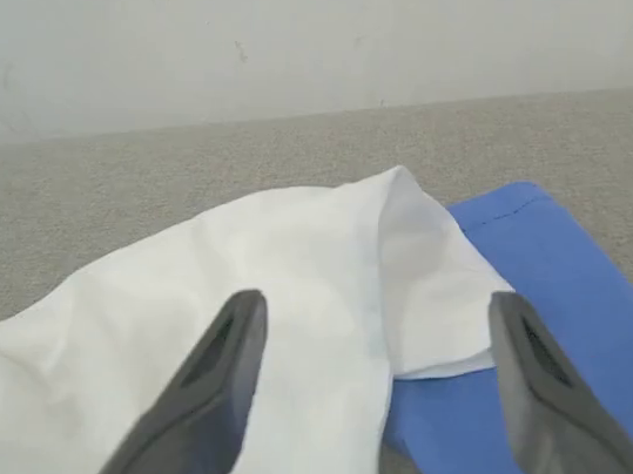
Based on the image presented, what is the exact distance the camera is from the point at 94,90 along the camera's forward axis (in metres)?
0.58

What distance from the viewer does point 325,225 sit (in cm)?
22.8

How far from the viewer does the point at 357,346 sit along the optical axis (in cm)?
20.1

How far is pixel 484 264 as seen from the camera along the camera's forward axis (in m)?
0.22

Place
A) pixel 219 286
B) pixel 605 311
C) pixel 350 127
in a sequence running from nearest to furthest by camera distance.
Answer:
pixel 605 311
pixel 219 286
pixel 350 127

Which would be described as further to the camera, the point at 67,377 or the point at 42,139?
the point at 42,139

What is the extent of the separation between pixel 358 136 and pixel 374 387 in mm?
213

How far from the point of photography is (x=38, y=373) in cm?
22.6

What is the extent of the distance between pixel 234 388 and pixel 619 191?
10.26 inches

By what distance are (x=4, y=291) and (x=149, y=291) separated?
0.10 m

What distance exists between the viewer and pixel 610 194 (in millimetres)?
282

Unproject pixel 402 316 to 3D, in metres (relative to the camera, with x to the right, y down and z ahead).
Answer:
(0.031, 0.029, 0.211)

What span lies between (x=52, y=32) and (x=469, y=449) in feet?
1.71

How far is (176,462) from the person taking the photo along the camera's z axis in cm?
7.6

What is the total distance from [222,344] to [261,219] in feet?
0.49

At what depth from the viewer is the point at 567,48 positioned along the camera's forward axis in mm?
496

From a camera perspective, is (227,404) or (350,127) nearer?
(227,404)

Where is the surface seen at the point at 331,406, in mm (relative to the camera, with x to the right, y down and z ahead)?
(5, 57, 195)

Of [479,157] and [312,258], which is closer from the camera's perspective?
[312,258]

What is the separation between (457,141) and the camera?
34.6cm

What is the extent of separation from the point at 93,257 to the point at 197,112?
307 mm

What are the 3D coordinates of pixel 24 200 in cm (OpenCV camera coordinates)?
(-17.5, -2.2, 36.9)

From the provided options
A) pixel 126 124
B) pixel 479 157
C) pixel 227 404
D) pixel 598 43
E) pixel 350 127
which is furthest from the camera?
pixel 126 124
